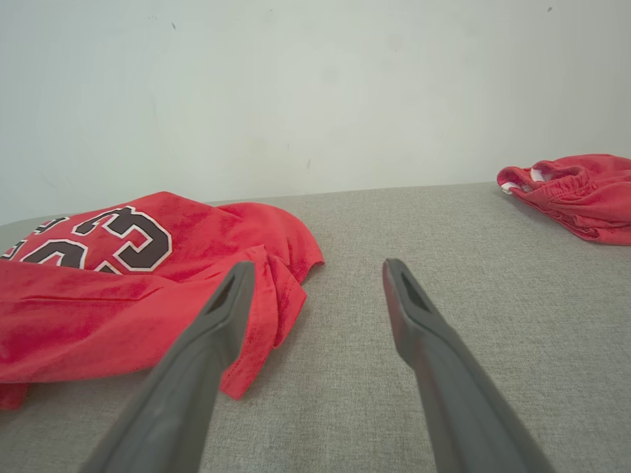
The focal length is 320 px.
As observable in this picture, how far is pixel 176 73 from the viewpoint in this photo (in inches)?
22.82

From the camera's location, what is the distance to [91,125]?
64.4 cm

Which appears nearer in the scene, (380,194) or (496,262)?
(496,262)

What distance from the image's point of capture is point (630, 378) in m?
0.157

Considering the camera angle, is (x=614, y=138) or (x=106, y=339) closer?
(x=106, y=339)

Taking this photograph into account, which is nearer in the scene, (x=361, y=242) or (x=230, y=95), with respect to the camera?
(x=361, y=242)

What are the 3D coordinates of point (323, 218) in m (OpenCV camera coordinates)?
(0.010, -0.021, 0.367)

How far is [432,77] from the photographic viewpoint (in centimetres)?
52.0

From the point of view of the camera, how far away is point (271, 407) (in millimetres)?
178

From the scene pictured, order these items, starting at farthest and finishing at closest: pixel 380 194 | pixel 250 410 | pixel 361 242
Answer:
1. pixel 380 194
2. pixel 361 242
3. pixel 250 410

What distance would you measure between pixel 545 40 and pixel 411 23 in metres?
0.205

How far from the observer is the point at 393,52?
515 millimetres

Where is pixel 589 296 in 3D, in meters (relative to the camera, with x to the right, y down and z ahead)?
(0.196, 0.042, 0.211)

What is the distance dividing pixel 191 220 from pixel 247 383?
17.1cm

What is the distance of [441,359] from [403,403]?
4.59 inches

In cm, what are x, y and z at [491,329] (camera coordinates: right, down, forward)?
(11.5, 6.0, 19.8)

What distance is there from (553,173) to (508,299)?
0.661ft

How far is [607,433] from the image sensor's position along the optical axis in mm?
137

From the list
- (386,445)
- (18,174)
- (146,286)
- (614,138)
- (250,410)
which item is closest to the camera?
(386,445)

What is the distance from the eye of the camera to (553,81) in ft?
1.615

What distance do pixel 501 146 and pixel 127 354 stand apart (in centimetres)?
60.7

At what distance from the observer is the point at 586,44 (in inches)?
18.28

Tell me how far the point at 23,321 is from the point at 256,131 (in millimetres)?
481
